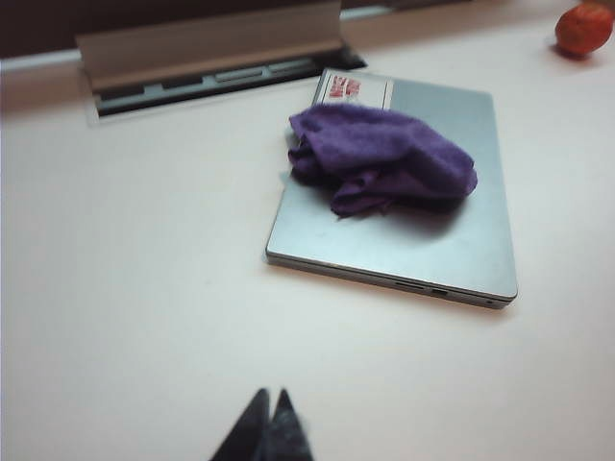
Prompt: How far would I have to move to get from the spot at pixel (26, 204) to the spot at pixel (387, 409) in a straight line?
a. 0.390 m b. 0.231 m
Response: a

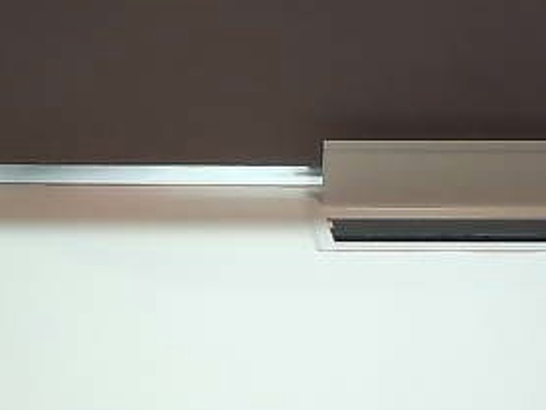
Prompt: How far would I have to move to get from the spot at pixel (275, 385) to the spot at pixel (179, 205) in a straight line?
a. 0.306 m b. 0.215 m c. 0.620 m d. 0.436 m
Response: a

